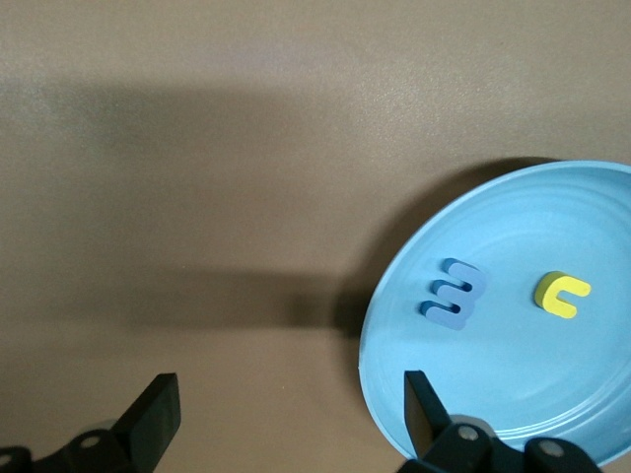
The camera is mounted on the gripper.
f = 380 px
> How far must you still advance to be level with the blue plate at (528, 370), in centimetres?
Roughly 6.3 centimetres.
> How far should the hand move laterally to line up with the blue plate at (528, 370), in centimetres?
Right: 14.0 centimetres.
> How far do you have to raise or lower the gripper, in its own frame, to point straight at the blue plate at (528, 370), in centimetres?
Down: 2.8 centimetres.
